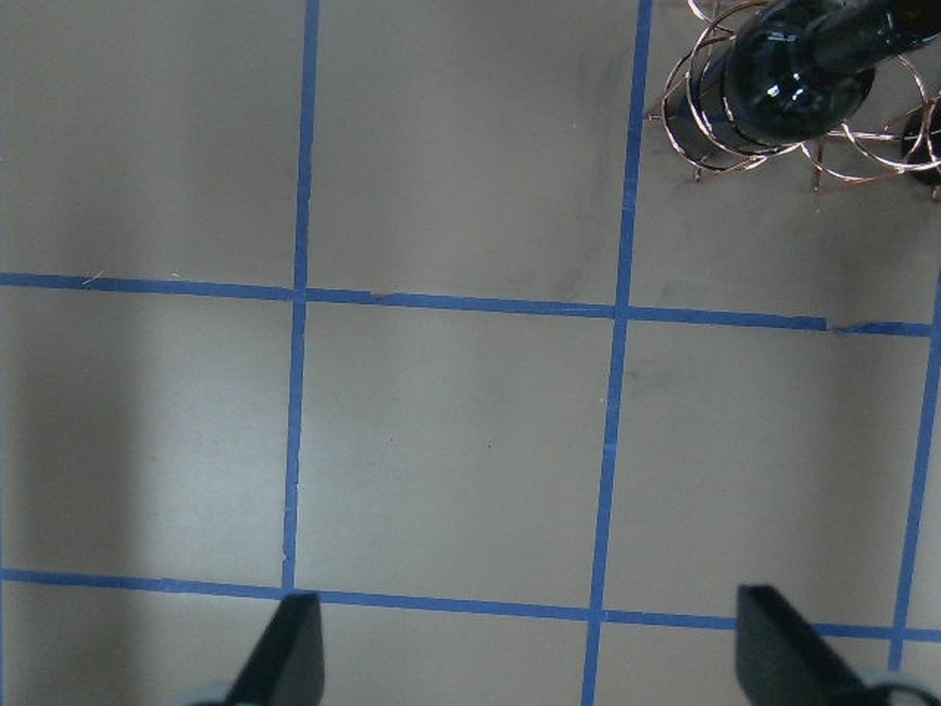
**With 0.38 m more along my pointing direction, would I still be short of the basket at column 713, row 133? Write 1 for yes and 0 for no.**
0

**the move, not forward, that aims the claw at the basket at column 713, row 133 (metres)? Round it.**
Lining up the fingers on the basket at column 713, row 133 means moving them 0.13 m to the right and 0.16 m up.

**hmm, the bottle at column 794, row 66... left of my hand or right?**
Aligning the TCP with the bottle at column 794, row 66 requires a shift to the right.

**After going 0.11 m forward, am I still short of the bottle at column 794, row 66? Write 1 for yes and 0 for no.**
1

**Seen from my wrist camera, is the bottle at column 794, row 66 above or below my line, and how far (metres)? Round it.**
In the gripper's frame, the bottle at column 794, row 66 sits relative to its pointing line, up or down, at 0.18 m up.

